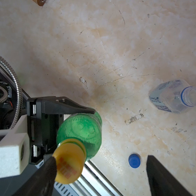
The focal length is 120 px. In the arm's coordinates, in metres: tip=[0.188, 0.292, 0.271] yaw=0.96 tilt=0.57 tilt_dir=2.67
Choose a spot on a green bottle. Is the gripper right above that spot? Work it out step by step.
Green bottle: pixel (84, 128)
Going straight down, the gripper lands at: (110, 124)
Error right in the image: about -0.030 m
Error up in the image: about 0.018 m (measured in the arm's xy plane; from this camera angle, the point appears below the landing spot)
Image right, in the arm's axes = (cos(yaw), sin(yaw)) = (cos(0.96), sin(0.96)) = (0.574, 0.819)
Image up, in the arm's axes = (-sin(yaw), cos(yaw)) = (-0.819, 0.574)
Move = error right * image right + error up * image up = -0.030 * (0.574, 0.819) + 0.018 * (-0.819, 0.574) = (-0.032, -0.014) m
New position = tip + move = (0.188, 0.292) + (-0.032, -0.014) = (0.156, 0.278) m
Distance to move = sqrt((-0.032)^2 + (-0.014)^2) = 0.035 m
Lined up (within 0.02 m)? 0.035 >= 0.02, so no
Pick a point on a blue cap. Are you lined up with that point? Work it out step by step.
Blue cap: pixel (134, 160)
Going straight down, the gripper lands at: (110, 124)
Error right in the image: about 0.068 m
Error up in the image: about -0.090 m
Image right, in the arm's axes = (cos(yaw), sin(yaw)) = (cos(0.96), sin(0.96)) = (0.574, 0.819)
Image up, in the arm's axes = (-sin(yaw), cos(yaw)) = (-0.819, 0.574)
Move = error right * image right + error up * image up = 0.068 * (0.574, 0.819) + (-0.090) * (-0.819, 0.574) = (0.113, 0.004) m
New position = tip + move = (0.188, 0.292) + (0.113, 0.004) = (0.301, 0.296) m
Distance to move = sqrt(0.113^2 + 0.004^2) = 0.113 m
Lined up (within 0.02 m)? 0.113 >= 0.02, so no
